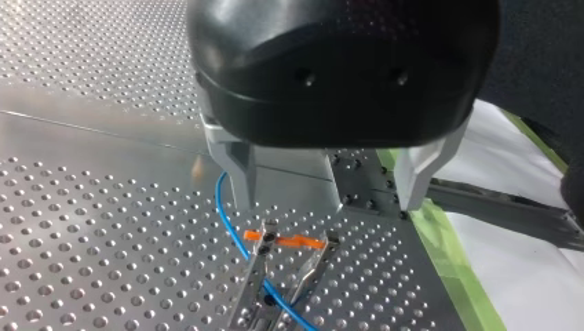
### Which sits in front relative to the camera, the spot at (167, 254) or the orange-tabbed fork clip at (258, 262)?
orange-tabbed fork clip at (258, 262)

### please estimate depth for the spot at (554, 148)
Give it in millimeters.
898

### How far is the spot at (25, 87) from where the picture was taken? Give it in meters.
0.456

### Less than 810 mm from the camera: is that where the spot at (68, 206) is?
Yes.

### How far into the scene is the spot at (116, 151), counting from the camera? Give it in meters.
0.423

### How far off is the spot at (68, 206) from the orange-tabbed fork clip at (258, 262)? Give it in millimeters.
253

